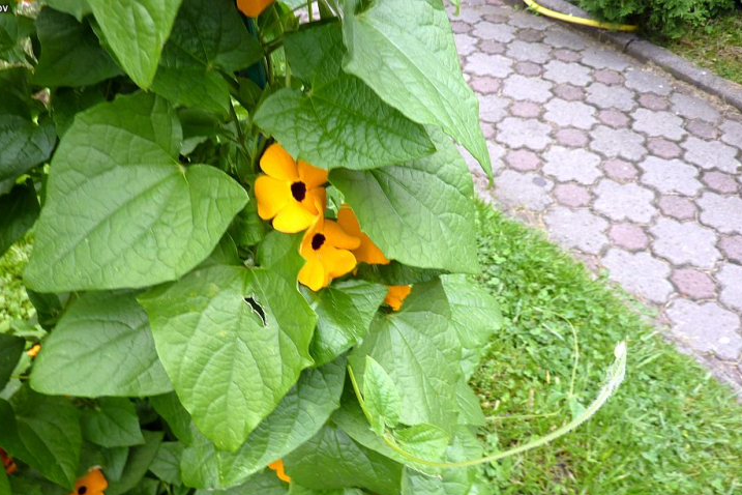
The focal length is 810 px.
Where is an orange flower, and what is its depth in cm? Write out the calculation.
Position in the image: (289, 191)
Opposite edges: (271, 145), (304, 230)
Apparent span = √((304 − 271)² + (230 − 145)²) = 91 px
Real span ≈ 5.0 cm
Distance = focal length × real span / apparent span = 810 × 5.0 / 91 = 44.5 cm
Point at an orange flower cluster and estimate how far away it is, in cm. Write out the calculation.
Position in the image: (306, 214)
Opposite edges: (261, 158), (393, 310)
Apparent span = √((393 − 261)² + (310 − 158)²) = 201 px
Real span ≈ 11.0 cm
Distance = focal length × real span / apparent span = 810 × 11.0 / 201 = 44.3 cm
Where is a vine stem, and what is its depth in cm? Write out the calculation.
Position in the image: (543, 440)
Opposite edges: (388, 446), (624, 378)
Apparent span = √((624 − 388)² + (446 − 378)²) = 246 px
Real span ≈ 14.8 cm
Distance = focal length × real span / apparent span = 810 × 14.8 / 246 = 48.7 cm
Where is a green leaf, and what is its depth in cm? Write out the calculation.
Position in the image: (126, 201)
Opposite edges: (52, 290), (180, 128)
Apparent span = √((180 − 52)² + (290 − 128)²) = 206 px
Real span ≈ 10.1 cm
Distance = focal length × real span / apparent span = 810 × 10.1 / 206 = 39.7 cm
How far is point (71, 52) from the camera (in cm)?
43.9
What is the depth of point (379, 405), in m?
0.45
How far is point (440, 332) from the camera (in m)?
0.52
